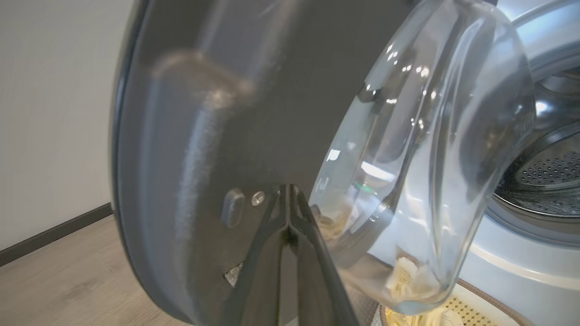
[request] What's the camera depth reading for the point at column 520, row 273? Round it. Tell me briefly.
[reply] It's roughly 39 cm from the lens.
[request] Determine the distance from the point at column 525, row 211 to the point at column 138, row 304. Round it. Tell me briefly.
[reply] Best guess: 84 cm.
[request] Which is the more distant of the point at column 128, row 291 and the point at column 501, row 309? Tell me briefly.
[reply] That's the point at column 128, row 291.
[request] Between the point at column 525, row 211 and the point at column 495, row 287, which is further from where the shot was taken? Tell me briefly.
[reply] It would be the point at column 495, row 287.
[request] What's the camera depth reading for the point at column 138, row 304? Round it. Tell me briefly.
[reply] 52 cm, roughly.
